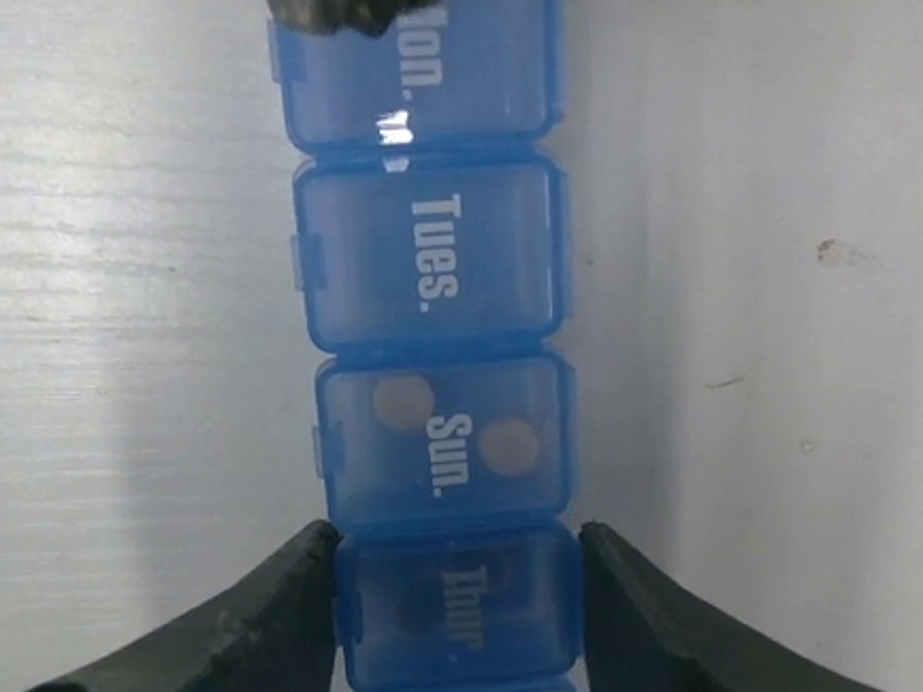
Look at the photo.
tool tip to the pill organizer located at (438,612), distance please
Give it in meters.
0.020 m
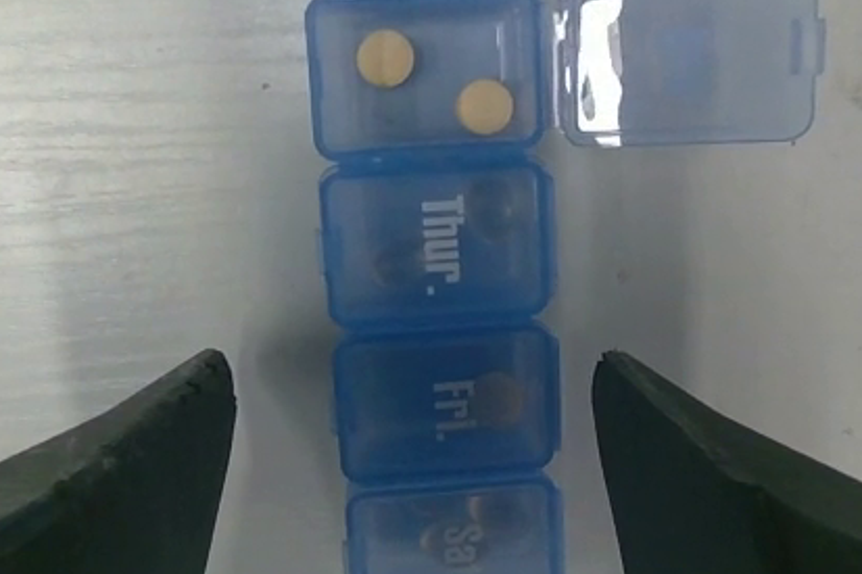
tool tip to the pill organizer located at (464,549), distance please
Give it in meters.
0.033 m
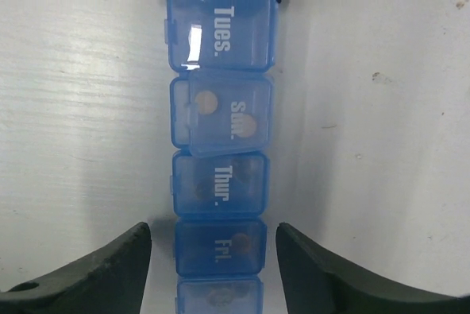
tool tip to the pill organizer located at (209,304), distance please
Give it in meters.
0.034 m
